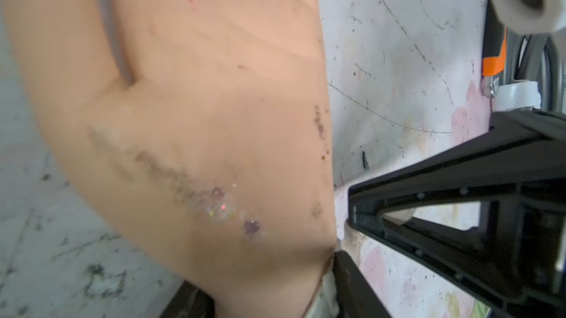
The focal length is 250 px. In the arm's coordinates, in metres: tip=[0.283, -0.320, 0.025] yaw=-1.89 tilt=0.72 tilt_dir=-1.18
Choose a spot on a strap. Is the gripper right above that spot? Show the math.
Strap: at (324, 310)
Going straight down, the gripper lands at: (274, 267)
Error right in the image: about 0.003 m
Error up in the image: about -0.003 m
Image right, in the arm's axes = (cos(yaw), sin(yaw)) = (cos(-1.89), sin(-1.89)) = (-0.314, -0.949)
Image up, in the arm's axes = (-sin(yaw), cos(yaw)) = (0.949, -0.314)
Move = error right * image right + error up * image up = 0.003 * (-0.314, -0.949) + (-0.003) * (0.949, -0.314) = (-0.004, -0.002) m
Target = tip + move = (0.283, -0.320) + (-0.004, -0.002) = (0.279, -0.322) m
Length of the move = sqrt((-0.004)^2 + (-0.002)^2) = 0.004 m
Lined up (within 0.02 m)? 0.004 < 0.02, so yes
